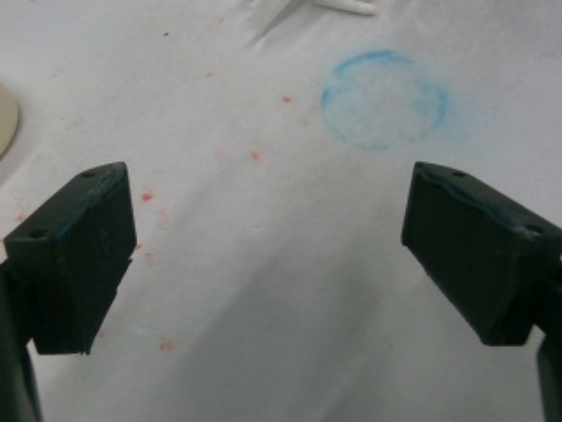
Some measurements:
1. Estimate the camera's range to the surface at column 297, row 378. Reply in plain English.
The camera is 108 mm from the surface at column 297, row 378.
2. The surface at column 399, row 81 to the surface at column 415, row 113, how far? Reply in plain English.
About 17 mm apart.
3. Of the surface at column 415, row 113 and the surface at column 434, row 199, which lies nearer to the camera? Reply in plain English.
Going with the surface at column 434, row 199.
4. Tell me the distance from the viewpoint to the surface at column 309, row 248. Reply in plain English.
About 125 mm from the camera.
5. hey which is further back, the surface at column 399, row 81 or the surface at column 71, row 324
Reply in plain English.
The surface at column 399, row 81.
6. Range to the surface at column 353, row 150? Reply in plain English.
It's about 139 mm away.
